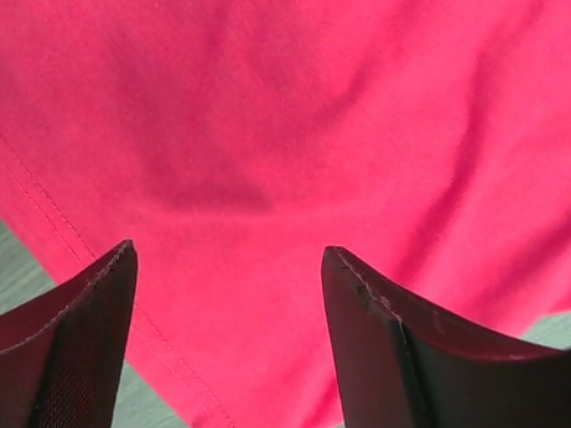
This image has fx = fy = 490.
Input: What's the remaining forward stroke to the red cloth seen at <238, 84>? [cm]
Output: 6.2
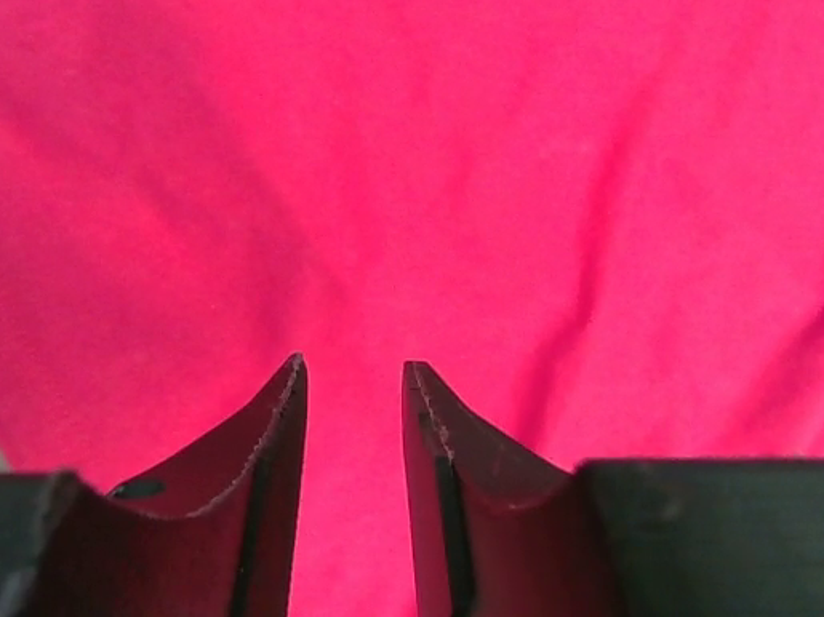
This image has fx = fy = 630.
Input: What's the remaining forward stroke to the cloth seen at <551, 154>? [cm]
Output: 8.7
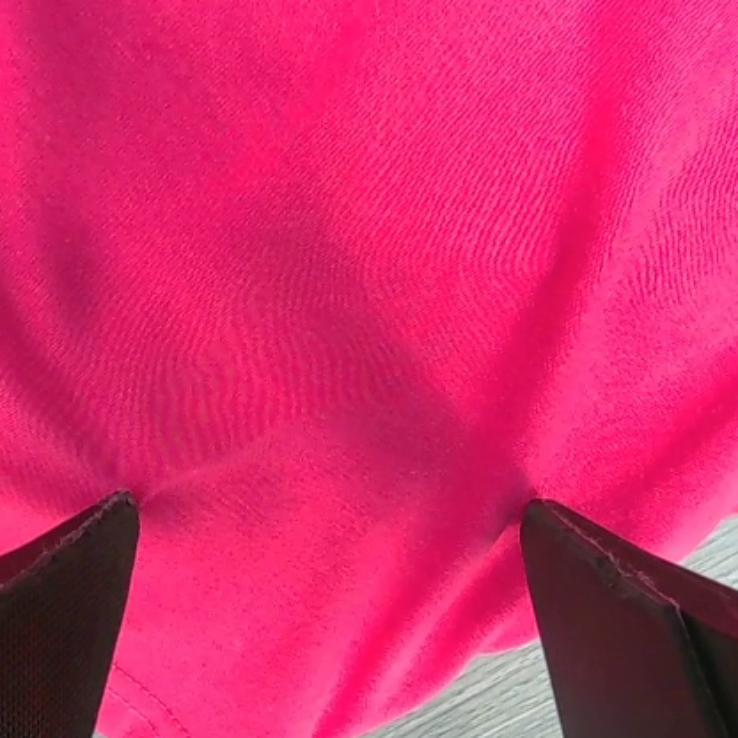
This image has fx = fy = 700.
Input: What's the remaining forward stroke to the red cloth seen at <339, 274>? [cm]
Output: 2.2
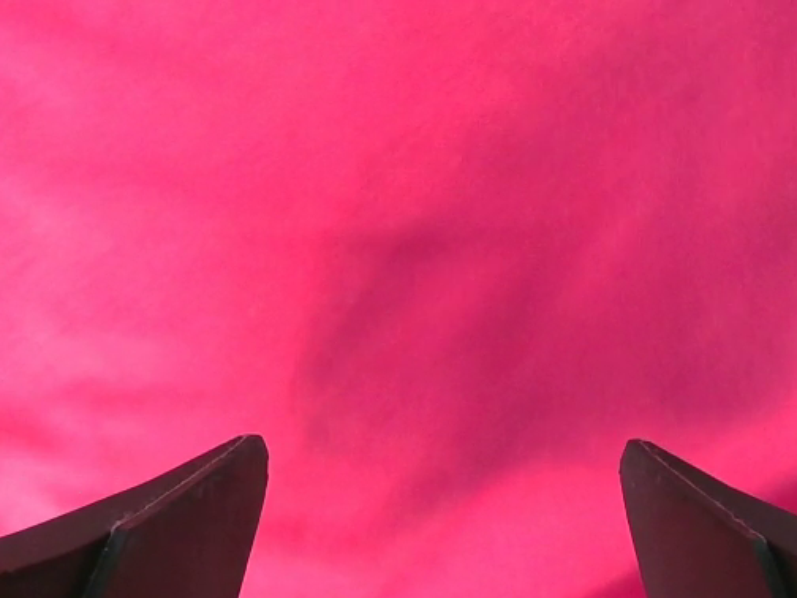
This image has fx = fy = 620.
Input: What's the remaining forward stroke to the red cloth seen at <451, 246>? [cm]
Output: 3.5
